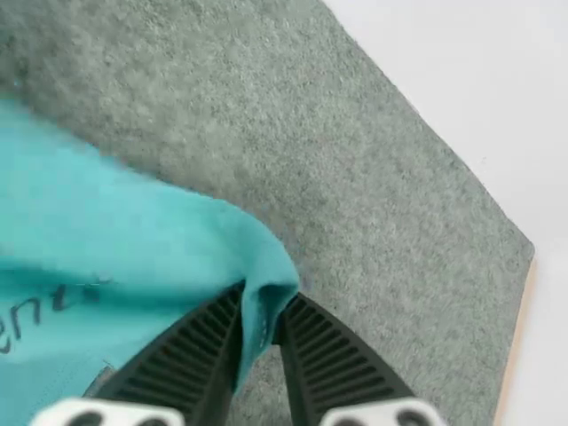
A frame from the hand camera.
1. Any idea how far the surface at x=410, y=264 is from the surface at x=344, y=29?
About 22.1 cm
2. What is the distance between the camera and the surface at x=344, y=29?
About 35.6 cm
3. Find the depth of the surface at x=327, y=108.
About 33.6 cm
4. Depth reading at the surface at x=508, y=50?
About 31.6 cm
